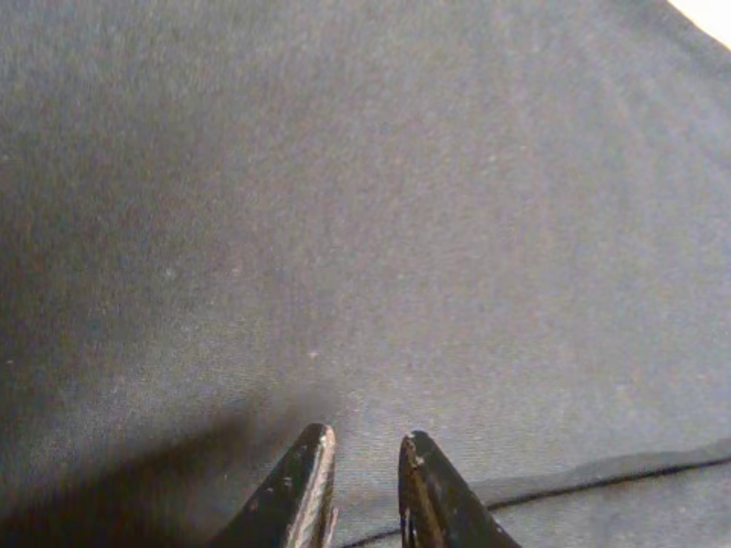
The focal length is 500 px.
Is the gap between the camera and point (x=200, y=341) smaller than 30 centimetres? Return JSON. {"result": true}
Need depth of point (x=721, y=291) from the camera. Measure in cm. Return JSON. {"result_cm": 22.4}
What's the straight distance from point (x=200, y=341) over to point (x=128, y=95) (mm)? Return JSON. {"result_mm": 56}
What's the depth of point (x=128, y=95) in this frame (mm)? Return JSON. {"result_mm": 106}
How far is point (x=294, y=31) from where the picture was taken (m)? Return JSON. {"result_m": 0.127}
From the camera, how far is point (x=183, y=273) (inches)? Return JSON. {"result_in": 4.3}
